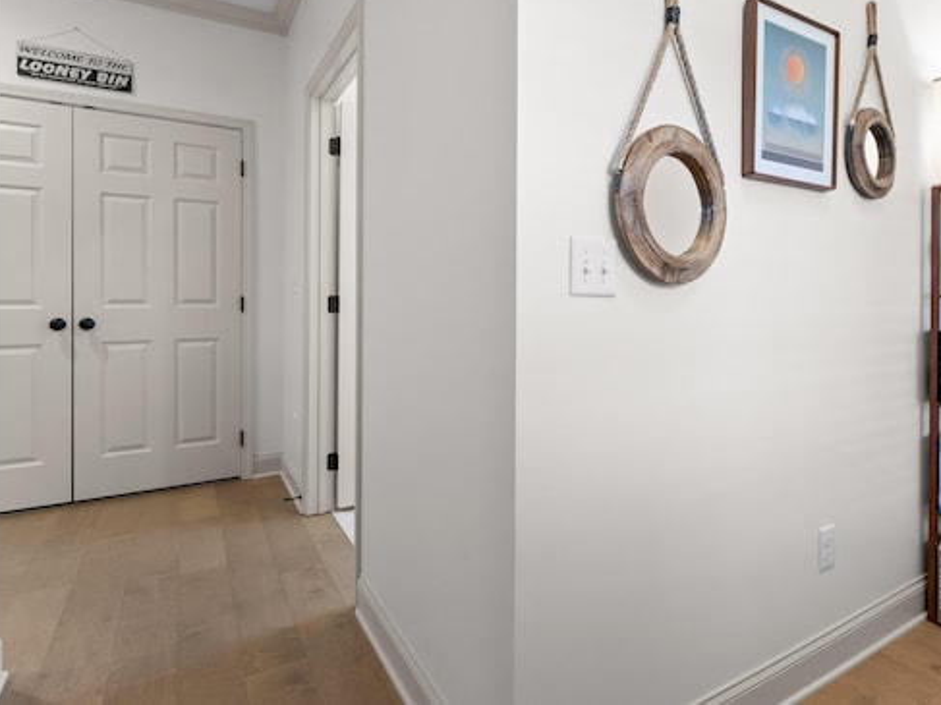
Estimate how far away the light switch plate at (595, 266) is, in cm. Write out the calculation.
Opposite edges: (592, 237), (592, 297)
Real size ≈ 12.0 cm
Apparent size = 297 − 237 = 60 px
Focal length ≈ 600 px
Depth = focal length × real size / apparent size = 600 × 12.0 / 60 = 120.0 cm
